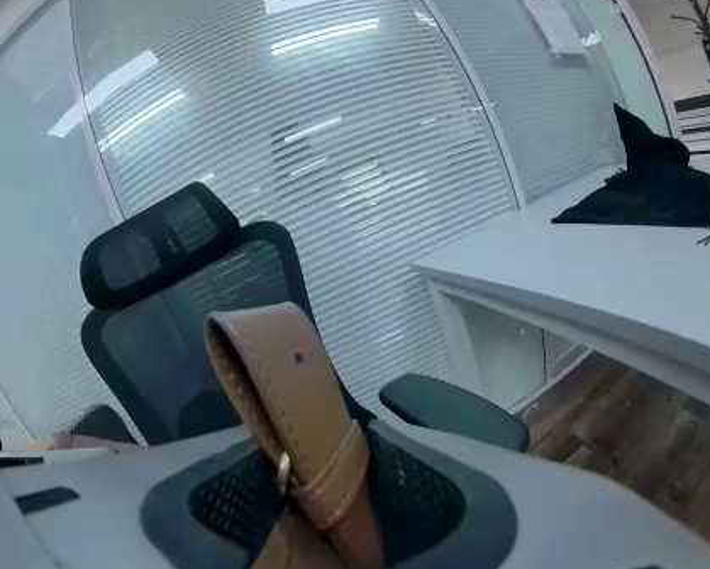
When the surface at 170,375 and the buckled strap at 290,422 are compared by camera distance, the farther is the surface at 170,375.
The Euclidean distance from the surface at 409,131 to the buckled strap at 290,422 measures 75 cm.
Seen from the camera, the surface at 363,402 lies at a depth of 74 cm.
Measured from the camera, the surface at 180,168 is 54 cm away.
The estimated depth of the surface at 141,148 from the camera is 50 cm.
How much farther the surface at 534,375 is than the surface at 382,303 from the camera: 19 cm.
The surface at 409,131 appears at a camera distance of 64 cm.
